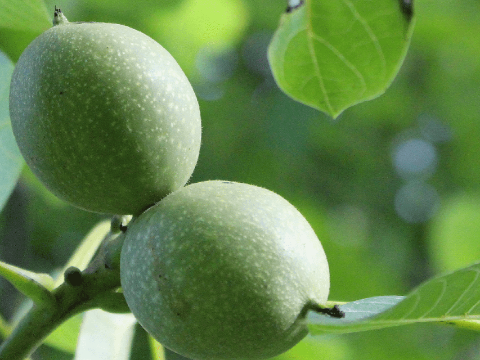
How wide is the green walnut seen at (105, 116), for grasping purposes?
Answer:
48 mm
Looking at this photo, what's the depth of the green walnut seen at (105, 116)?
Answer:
254 mm
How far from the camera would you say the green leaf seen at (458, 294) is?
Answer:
247 mm
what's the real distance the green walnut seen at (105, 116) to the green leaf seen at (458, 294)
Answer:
91 mm
